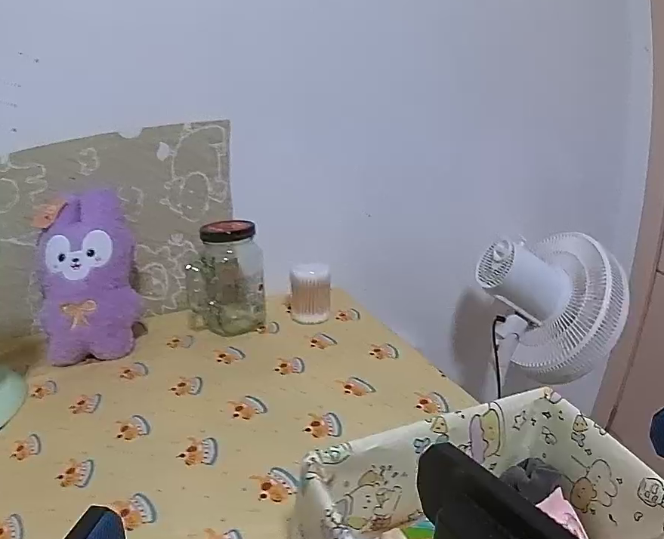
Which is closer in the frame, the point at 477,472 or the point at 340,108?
the point at 477,472

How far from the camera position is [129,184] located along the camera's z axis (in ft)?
1.971

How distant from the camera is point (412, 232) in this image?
32.25 inches

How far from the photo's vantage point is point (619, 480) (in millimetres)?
233

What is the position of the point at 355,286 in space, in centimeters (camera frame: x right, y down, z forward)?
(4.0, 2.9, 80.3)

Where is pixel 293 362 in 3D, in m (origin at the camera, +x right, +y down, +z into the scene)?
(-0.044, 0.107, 0.528)

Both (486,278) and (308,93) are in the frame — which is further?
(486,278)

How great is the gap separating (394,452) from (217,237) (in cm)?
38.5

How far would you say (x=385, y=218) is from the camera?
0.788 m

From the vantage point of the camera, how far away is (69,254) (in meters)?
0.515

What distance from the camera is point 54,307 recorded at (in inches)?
19.83

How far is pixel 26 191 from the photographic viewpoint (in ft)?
1.754

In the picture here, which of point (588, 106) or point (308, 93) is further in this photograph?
point (588, 106)

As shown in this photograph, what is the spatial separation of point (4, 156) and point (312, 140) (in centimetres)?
44.7

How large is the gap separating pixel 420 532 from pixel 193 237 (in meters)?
0.528

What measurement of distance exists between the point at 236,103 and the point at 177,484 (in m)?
0.512

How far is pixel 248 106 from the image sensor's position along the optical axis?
642mm
